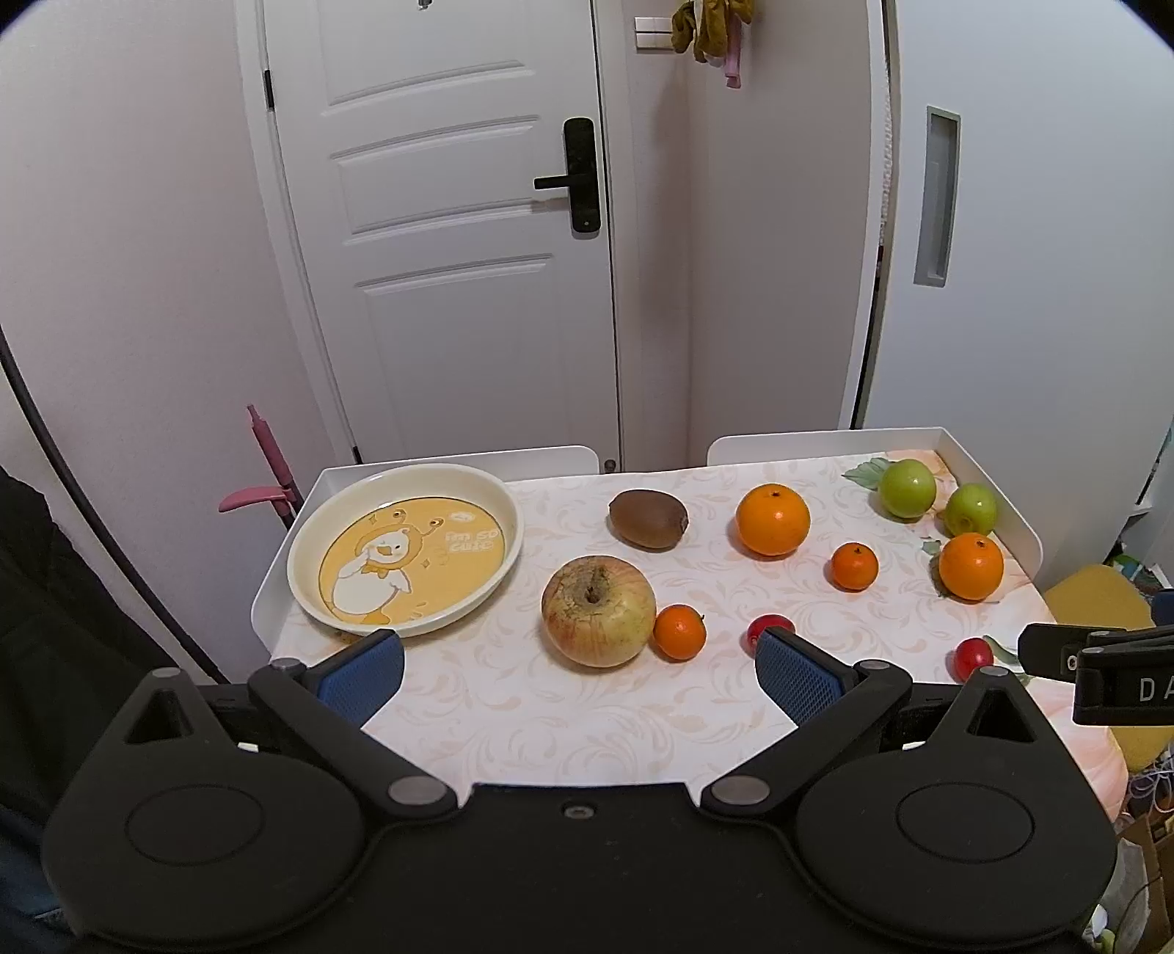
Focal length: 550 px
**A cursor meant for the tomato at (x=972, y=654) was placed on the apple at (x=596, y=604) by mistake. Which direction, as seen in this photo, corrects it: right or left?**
right

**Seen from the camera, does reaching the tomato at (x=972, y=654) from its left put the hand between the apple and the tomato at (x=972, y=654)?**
yes

